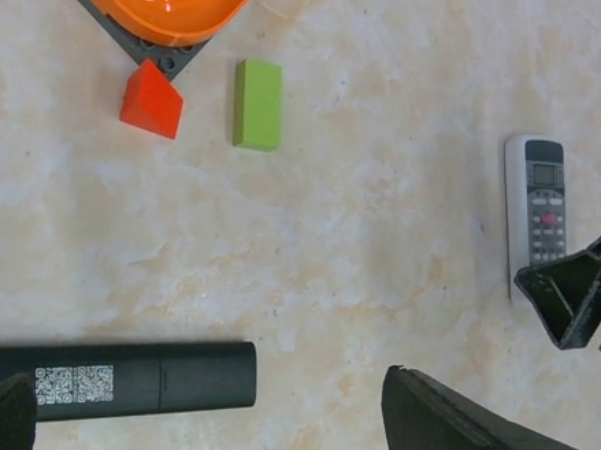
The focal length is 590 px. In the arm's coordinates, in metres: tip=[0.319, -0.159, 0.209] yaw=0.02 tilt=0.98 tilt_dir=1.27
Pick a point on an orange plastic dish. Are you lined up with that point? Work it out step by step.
Orange plastic dish: pixel (173, 12)
Spot straight below the gripper: (76, 356)
Gap right in the picture ≈ 0.046 m
Gap up in the picture ≈ 0.183 m
Picture right, in the arm's axes = (cos(yaw), sin(yaw)) = (cos(0.02), sin(0.02)) = (1.000, 0.020)
Picture up, in the arm's axes = (-sin(yaw), cos(yaw)) = (-0.020, 1.000)
Move = gap right × picture right + gap up × picture up = 0.046 × (1.000, 0.020) + 0.183 × (-0.020, 1.000) = (0.042, 0.184) m
Goal = tip + move = (0.319, -0.159) + (0.042, 0.184) = (0.361, 0.025) m
Distance to move = √(0.042² + 0.184²) = 0.189 m
Lined up (within 0.02 m)? 0.189 ≥ 0.02, so no
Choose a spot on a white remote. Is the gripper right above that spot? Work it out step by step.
White remote: pixel (535, 185)
Spot straight below the gripper: (76, 356)
Gap right in the picture ≈ 0.347 m
Gap up in the picture ≈ 0.125 m
Picture right, in the arm's axes = (cos(yaw), sin(yaw)) = (cos(0.02), sin(0.02)) = (1.000, 0.020)
Picture up, in the arm's axes = (-sin(yaw), cos(yaw)) = (-0.020, 1.000)
Move = gap right × picture right + gap up × picture up = 0.347 × (1.000, 0.020) + 0.125 × (-0.020, 1.000) = (0.344, 0.132) m
Goal = tip + move = (0.319, -0.159) + (0.344, 0.132) = (0.663, -0.027) m
Distance to move = √(0.344² + 0.132²) = 0.368 m
Lined up (within 0.02 m)? 0.368 ≥ 0.02, so no
